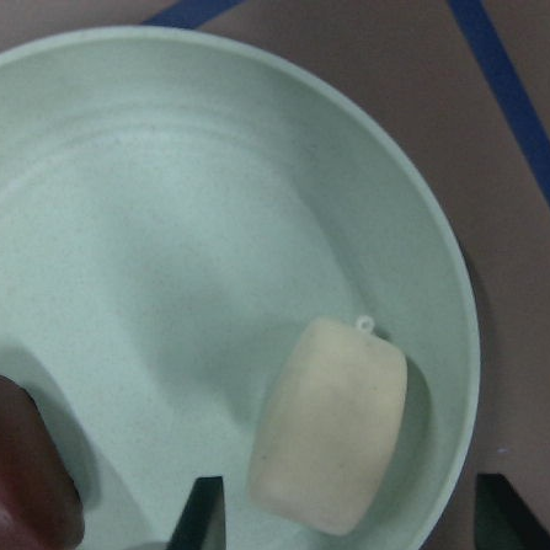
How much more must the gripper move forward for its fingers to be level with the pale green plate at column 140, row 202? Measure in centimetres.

3.3 centimetres.

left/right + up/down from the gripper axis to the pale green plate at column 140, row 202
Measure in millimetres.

Left by 65 millimetres; up by 85 millimetres.

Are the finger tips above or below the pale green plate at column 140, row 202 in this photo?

Below.

